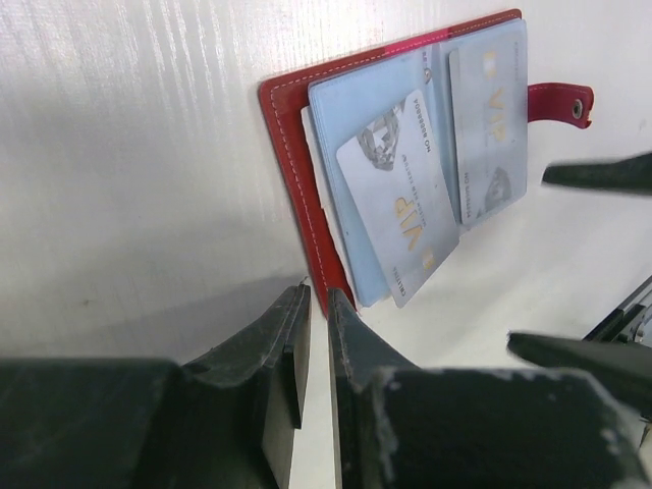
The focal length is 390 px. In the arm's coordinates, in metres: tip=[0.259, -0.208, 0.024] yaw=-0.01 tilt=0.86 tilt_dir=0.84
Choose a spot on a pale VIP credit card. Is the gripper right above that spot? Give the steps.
Pale VIP credit card: at (390, 167)
Where the gripper would land: (284, 278)
Error right in the image ≈ 0.049 m
Error up in the image ≈ 0.044 m
Image right, in the arm's axes = (cos(yaw), sin(yaw)) = (cos(-0.01), sin(-0.01)) = (1.000, -0.010)
Image up, in the arm's axes = (-sin(yaw), cos(yaw)) = (0.010, 1.000)
Move = error right * image right + error up * image up = 0.049 * (1.000, -0.010) + 0.044 * (0.010, 1.000) = (0.049, 0.044) m
Goal = tip + move = (0.259, -0.208) + (0.049, 0.044) = (0.308, -0.164) m
Distance to move = sqrt(0.049^2 + 0.044^2) = 0.066 m
Lined up (within 0.02 m)? 0.066 >= 0.02, so no
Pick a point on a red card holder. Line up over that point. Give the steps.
Red card holder: at (562, 102)
Where the gripper would land: (284, 278)
Error right in the image ≈ 0.163 m
Error up in the image ≈ 0.078 m
Image right, in the arm's axes = (cos(yaw), sin(yaw)) = (cos(-0.01), sin(-0.01)) = (1.000, -0.010)
Image up, in the arm's axes = (-sin(yaw), cos(yaw)) = (0.010, 1.000)
Move = error right * image right + error up * image up = 0.163 * (1.000, -0.010) + 0.078 * (0.010, 1.000) = (0.164, 0.076) m
Goal = tip + move = (0.259, -0.208) + (0.164, 0.076) = (0.423, -0.132) m
Distance to move = sqrt(0.164^2 + 0.076^2) = 0.181 m
Lined up already (within 0.02 m)? 0.181 >= 0.02, so no
